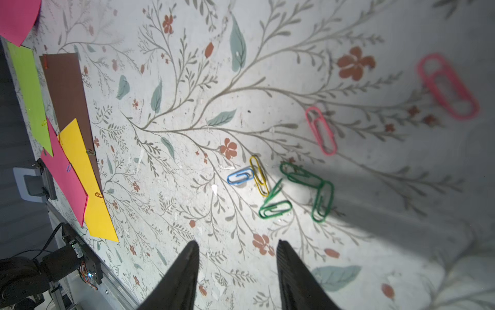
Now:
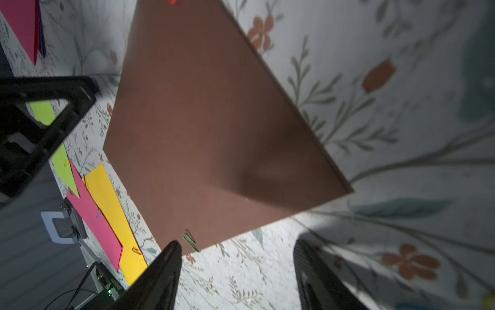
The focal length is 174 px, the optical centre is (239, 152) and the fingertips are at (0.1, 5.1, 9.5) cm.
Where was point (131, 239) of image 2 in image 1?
[94, 186]
